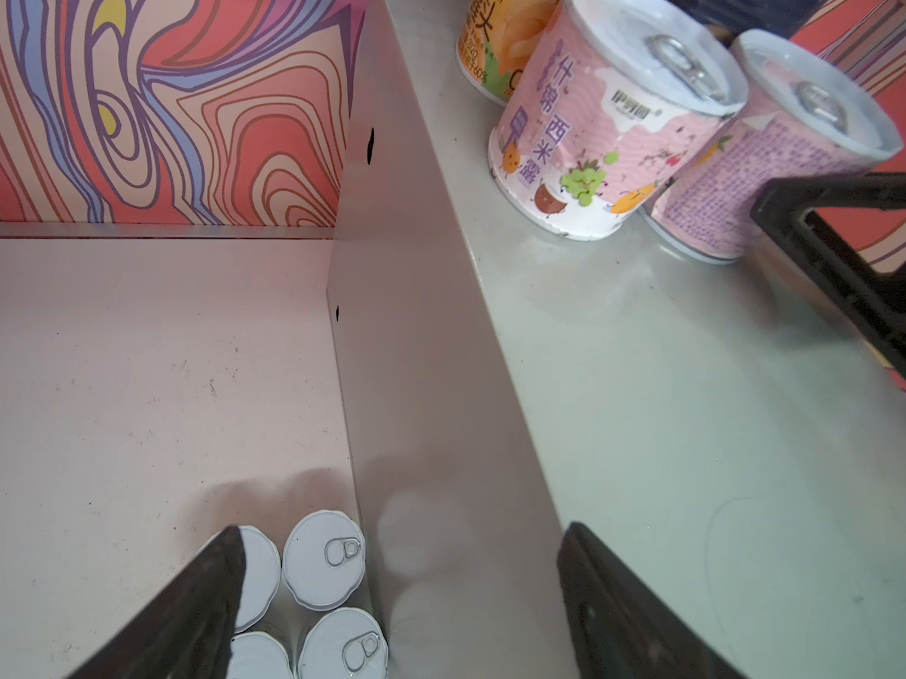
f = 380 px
Q: Forward distance along the tool axis, fingertips to the pink-labelled can near (632,86) (inches)?
A: 3.2 inches along the approach axis.
Q: hmm, the pink-labelled can near (632,86)... left of my hand or right?
A: Right.
